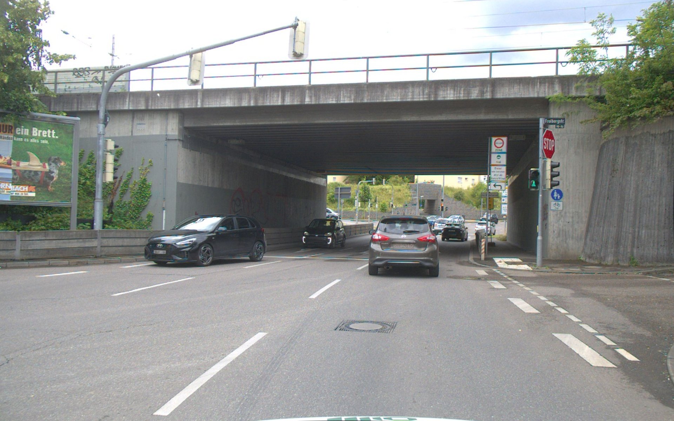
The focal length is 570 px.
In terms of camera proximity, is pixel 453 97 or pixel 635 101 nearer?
pixel 635 101

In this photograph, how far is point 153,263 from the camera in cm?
1725

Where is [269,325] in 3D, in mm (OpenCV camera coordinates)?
(-985, 1528, 7671)

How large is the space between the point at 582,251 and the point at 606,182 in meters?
2.58

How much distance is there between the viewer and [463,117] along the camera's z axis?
21.3 meters

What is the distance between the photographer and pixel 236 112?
76.3 feet

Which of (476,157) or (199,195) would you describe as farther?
(476,157)

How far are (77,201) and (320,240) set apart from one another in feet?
40.5

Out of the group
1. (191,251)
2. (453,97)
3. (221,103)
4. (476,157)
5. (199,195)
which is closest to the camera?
(191,251)

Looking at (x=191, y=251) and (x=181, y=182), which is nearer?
(x=191, y=251)

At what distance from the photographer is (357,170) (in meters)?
41.8

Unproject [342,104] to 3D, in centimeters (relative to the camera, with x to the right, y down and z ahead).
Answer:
(2, -373, 2154)

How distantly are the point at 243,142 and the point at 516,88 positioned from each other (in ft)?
42.7

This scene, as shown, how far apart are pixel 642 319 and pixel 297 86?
56.1 feet

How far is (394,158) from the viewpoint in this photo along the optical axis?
33500 mm

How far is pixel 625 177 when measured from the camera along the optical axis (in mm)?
17746

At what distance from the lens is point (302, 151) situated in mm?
30922

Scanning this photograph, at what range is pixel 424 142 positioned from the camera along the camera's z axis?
27276mm

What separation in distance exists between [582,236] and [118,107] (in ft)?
61.7

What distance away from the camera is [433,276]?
1388 cm

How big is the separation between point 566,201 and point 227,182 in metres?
15.9

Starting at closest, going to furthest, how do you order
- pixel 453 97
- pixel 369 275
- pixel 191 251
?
pixel 369 275 < pixel 191 251 < pixel 453 97

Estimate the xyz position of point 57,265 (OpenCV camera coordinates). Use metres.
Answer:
(-7.87, 1.54, 15.67)
